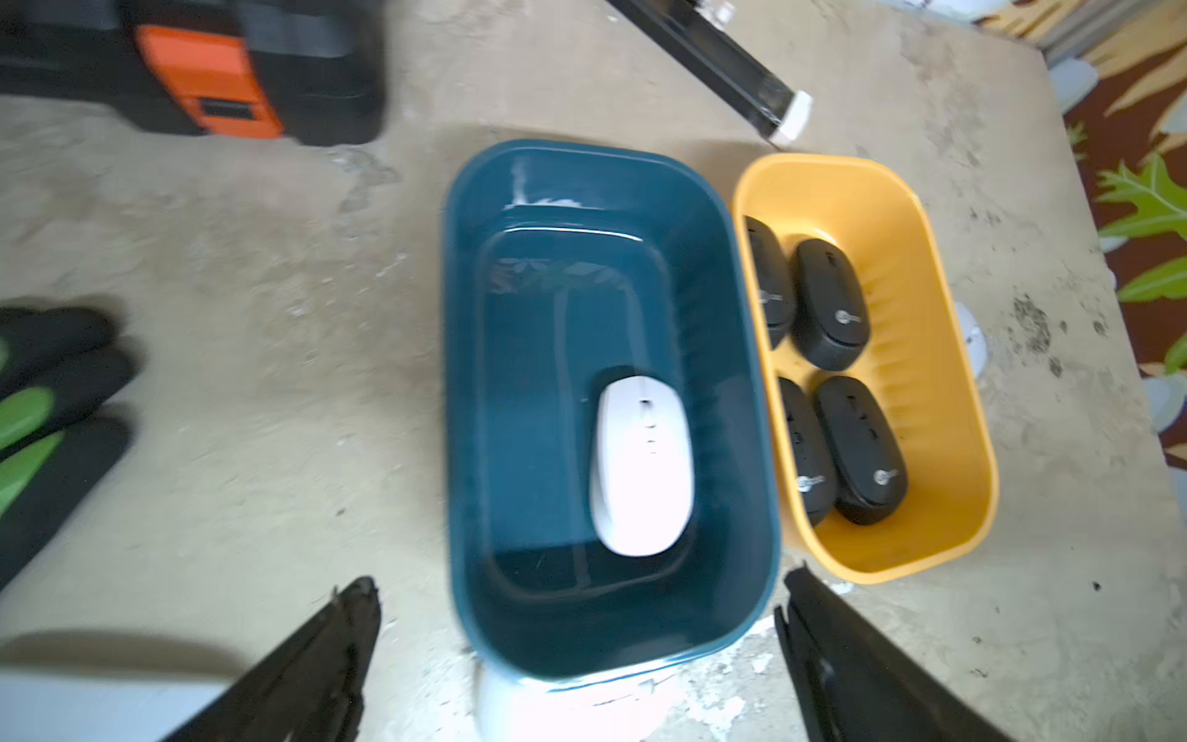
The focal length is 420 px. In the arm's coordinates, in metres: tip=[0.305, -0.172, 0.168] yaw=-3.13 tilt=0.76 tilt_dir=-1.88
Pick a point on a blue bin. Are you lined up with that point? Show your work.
Blue bin: at (595, 289)
Going straight down, the gripper lands at: (514, 523)
Gap right in the picture ≈ 0.048 m
Gap up in the picture ≈ 0.138 m
Picture right, in the arm's axes = (cos(yaw), sin(yaw)) = (cos(-3.13), sin(-3.13)) = (-1.000, -0.012)
Picture up, in the arm's axes = (-sin(yaw), cos(yaw)) = (0.012, -1.000)
Move = gap right * picture right + gap up * picture up = 0.048 * (-1.000, -0.012) + 0.138 * (0.012, -1.000) = (-0.046, -0.139) m
Goal = tip + move = (0.305, -0.172) + (-0.046, -0.139) = (0.259, -0.311) m
Distance to move = sqrt((-0.046)^2 + (-0.139)^2) = 0.146 m
Lined up (within 0.02 m)? 0.146 >= 0.02, so no
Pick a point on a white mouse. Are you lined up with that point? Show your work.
White mouse: at (640, 465)
Going straight down, the gripper lands at: (514, 523)
Gap right in the picture ≈ 0.066 m
Gap up in the picture ≈ 0.030 m
Picture right, in the arm's axes = (cos(yaw), sin(yaw)) = (cos(-3.13), sin(-3.13)) = (-1.000, -0.012)
Picture up, in the arm's axes = (-sin(yaw), cos(yaw)) = (0.012, -1.000)
Move = gap right * picture right + gap up * picture up = 0.066 * (-1.000, -0.012) + 0.030 * (0.012, -1.000) = (-0.066, -0.031) m
Goal = tip + move = (0.305, -0.172) + (-0.066, -0.031) = (0.239, -0.203) m
Distance to move = sqrt((-0.066)^2 + (-0.031)^2) = 0.073 m
Lined up (within 0.02 m)? 0.073 >= 0.02, so no
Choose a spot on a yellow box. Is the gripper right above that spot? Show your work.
Yellow box: at (838, 199)
Going straight down, the gripper lands at: (514, 523)
Gap right in the picture ≈ 0.229 m
Gap up in the picture ≈ 0.212 m
Picture right, in the arm's axes = (cos(yaw), sin(yaw)) = (cos(-3.13), sin(-3.13)) = (-1.000, -0.012)
Picture up, in the arm's axes = (-sin(yaw), cos(yaw)) = (0.012, -1.000)
Move = gap right * picture right + gap up * picture up = 0.229 * (-1.000, -0.012) + 0.212 * (0.012, -1.000) = (-0.226, -0.215) m
Goal = tip + move = (0.305, -0.172) + (-0.226, -0.215) = (0.079, -0.387) m
Distance to move = sqrt((-0.226)^2 + (-0.215)^2) = 0.312 m
Lined up (within 0.02 m)? 0.312 >= 0.02, so no
